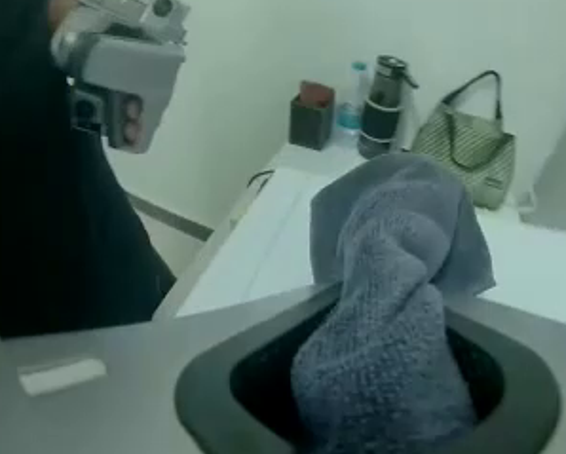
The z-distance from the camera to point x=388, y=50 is 0.516 metres.
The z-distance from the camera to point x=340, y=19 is 0.522 metres.
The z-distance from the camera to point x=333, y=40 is 0.564 metres.
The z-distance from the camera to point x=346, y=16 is 0.509 metres.
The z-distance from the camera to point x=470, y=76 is 0.465 metres.
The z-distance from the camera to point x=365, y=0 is 0.467 metres.
